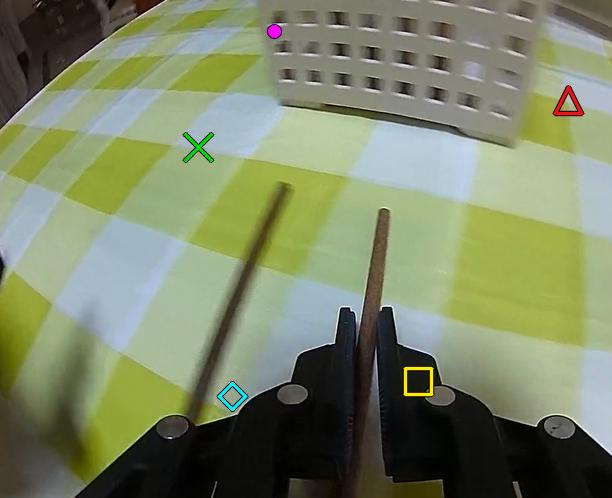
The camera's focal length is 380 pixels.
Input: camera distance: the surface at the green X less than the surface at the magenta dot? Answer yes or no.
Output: no
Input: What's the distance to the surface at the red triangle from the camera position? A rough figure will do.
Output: 20 cm
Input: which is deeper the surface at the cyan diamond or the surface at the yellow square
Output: the surface at the cyan diamond
